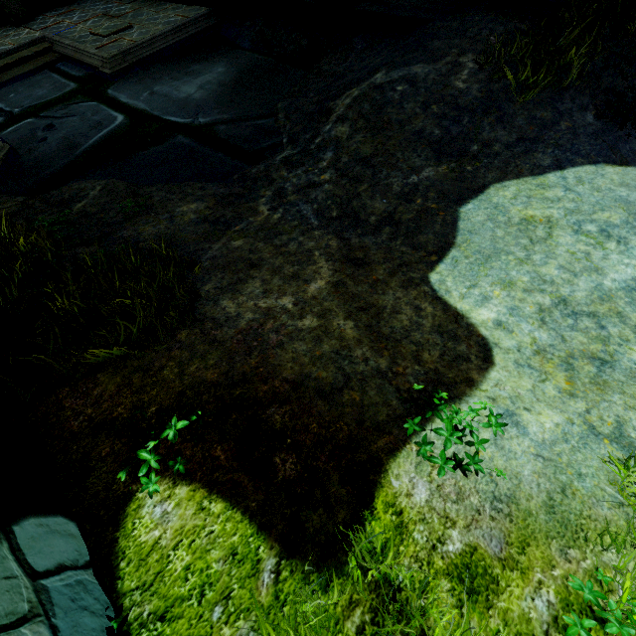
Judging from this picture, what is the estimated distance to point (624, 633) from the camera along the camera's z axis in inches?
51.2

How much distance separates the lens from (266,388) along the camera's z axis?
2307 millimetres

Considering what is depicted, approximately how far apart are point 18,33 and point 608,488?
15081mm

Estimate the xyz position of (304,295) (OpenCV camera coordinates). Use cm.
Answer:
(-13, -21, 298)

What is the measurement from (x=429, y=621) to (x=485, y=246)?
114 inches

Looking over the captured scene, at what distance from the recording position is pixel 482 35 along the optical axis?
4457 millimetres

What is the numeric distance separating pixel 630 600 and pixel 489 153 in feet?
13.4

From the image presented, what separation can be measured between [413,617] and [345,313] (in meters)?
1.95

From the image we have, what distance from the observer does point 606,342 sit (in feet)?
8.16

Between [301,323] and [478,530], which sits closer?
[478,530]

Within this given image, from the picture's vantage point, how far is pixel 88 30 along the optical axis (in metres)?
8.30

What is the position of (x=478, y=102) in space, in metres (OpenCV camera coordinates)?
(2.04, -2.74, 4.04)

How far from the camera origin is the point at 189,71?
273 inches

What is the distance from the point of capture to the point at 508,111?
392 centimetres

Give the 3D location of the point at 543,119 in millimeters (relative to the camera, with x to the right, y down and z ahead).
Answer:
(2710, -2387, 3828)

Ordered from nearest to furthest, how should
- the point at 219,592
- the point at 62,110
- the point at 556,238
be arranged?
the point at 219,592 < the point at 556,238 < the point at 62,110

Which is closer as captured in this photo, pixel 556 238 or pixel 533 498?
pixel 533 498

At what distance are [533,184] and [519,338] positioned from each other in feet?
6.80

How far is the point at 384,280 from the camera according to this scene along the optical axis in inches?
119

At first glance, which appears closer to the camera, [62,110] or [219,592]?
[219,592]

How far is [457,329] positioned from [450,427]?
92 centimetres

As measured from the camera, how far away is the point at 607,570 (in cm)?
152

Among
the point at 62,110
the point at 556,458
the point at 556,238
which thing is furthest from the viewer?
the point at 62,110
